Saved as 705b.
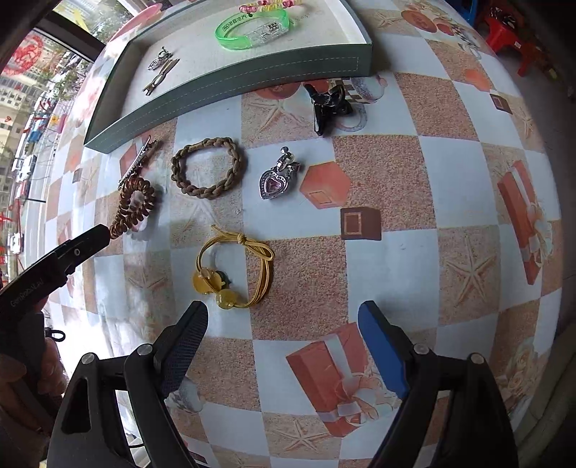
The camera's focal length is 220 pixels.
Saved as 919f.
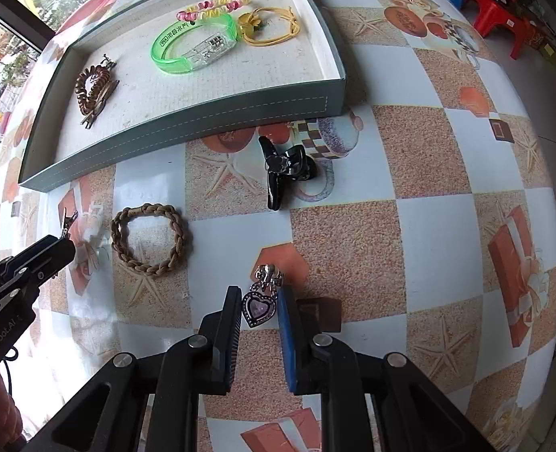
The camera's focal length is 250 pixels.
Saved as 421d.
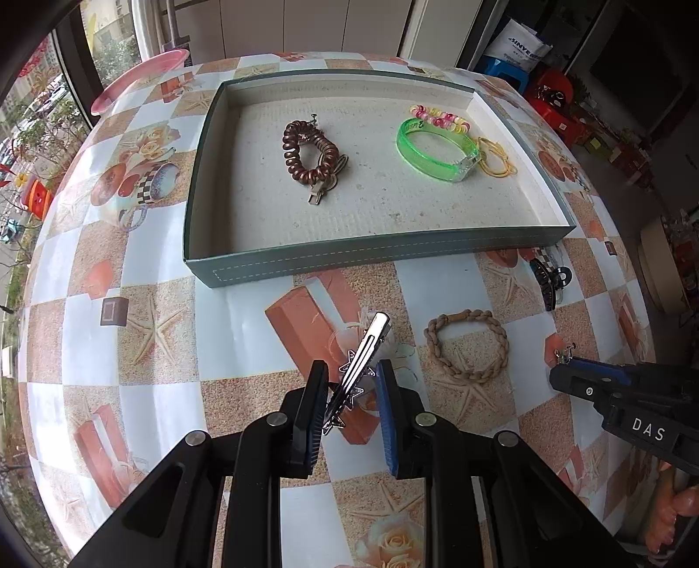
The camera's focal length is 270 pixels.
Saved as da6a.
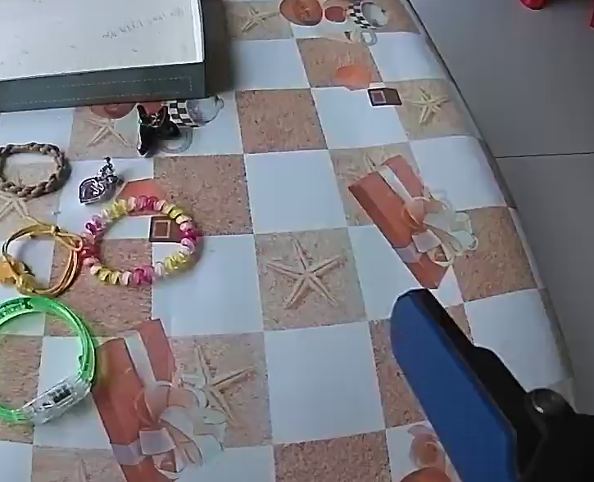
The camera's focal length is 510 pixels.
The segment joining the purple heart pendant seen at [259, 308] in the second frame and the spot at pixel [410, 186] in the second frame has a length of 11.2 cm.
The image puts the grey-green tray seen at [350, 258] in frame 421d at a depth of 15.1 cm.
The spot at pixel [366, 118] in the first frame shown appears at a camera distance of 12.8 cm.
